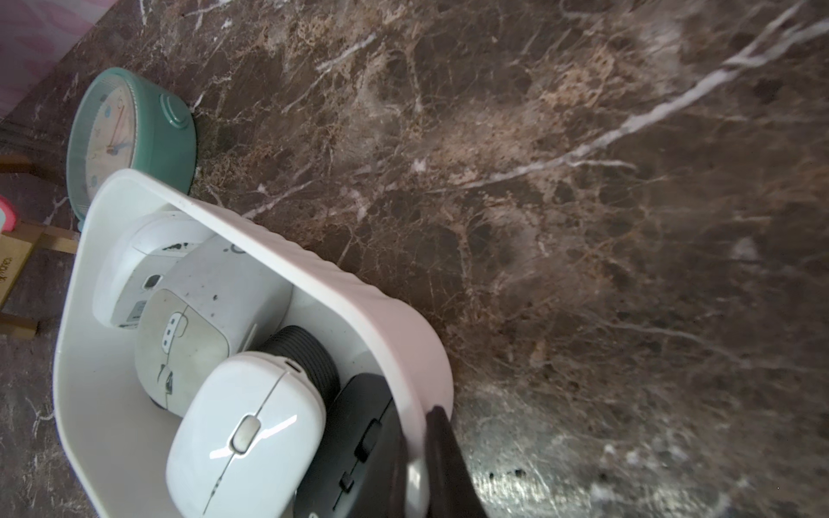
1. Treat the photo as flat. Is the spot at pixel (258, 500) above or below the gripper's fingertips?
below
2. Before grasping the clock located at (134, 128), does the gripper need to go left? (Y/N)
Y
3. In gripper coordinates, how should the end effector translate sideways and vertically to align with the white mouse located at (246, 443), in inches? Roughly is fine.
3 to the left and 1 down
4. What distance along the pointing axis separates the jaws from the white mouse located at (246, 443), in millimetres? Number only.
12
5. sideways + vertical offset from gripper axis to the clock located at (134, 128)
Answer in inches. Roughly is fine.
8 to the left and 3 up
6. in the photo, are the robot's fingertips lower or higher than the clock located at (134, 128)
lower
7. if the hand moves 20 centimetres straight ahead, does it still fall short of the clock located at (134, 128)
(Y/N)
N
